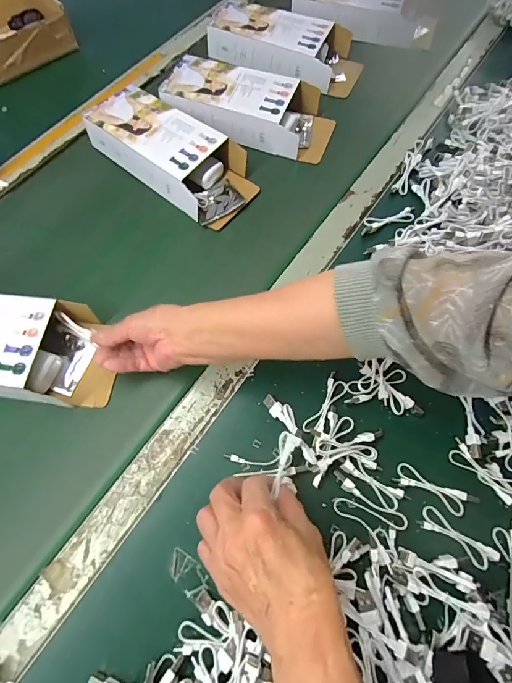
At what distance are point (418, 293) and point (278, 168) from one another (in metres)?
0.334

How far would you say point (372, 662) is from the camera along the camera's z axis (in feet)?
1.040

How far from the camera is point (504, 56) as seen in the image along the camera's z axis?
600mm

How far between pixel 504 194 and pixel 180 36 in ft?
1.957

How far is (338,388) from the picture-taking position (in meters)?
0.410

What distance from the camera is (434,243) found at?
44.2cm

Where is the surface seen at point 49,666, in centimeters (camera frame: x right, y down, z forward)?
(-17.0, 26.4, 34.4)

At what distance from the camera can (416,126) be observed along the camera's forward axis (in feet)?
1.789

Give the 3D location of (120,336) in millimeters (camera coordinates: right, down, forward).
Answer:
(-140, -7, 393)

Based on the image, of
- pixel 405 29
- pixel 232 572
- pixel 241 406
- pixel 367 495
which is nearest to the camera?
pixel 232 572

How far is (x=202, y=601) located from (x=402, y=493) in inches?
7.91

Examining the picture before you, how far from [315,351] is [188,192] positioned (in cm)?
28.3

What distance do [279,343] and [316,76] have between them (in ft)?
1.641

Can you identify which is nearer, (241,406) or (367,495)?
(367,495)

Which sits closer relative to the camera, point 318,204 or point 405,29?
point 318,204

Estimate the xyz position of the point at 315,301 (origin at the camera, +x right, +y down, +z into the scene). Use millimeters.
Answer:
(51, -36, 321)

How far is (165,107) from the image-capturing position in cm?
51.9

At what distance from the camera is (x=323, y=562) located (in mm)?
278

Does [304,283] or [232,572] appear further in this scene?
[304,283]

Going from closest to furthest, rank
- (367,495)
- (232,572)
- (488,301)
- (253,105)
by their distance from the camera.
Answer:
(488,301) → (232,572) → (367,495) → (253,105)

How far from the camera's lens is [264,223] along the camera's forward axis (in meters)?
0.537

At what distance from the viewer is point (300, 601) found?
0.258m

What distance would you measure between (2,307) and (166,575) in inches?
12.41
